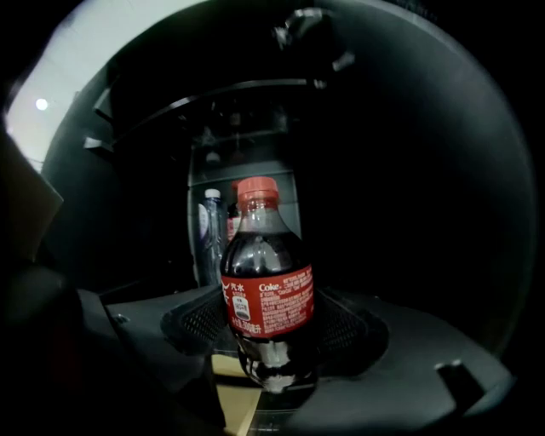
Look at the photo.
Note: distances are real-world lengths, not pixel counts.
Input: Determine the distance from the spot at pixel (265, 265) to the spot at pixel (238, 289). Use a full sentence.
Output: As the crow flies, the spot at pixel (265, 265) to the spot at pixel (238, 289) is 0.8 inches.
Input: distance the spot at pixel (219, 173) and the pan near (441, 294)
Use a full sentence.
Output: I can't spot any pan.
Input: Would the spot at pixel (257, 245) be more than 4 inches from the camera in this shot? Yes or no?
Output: no
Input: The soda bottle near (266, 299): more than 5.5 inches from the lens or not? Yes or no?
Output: no
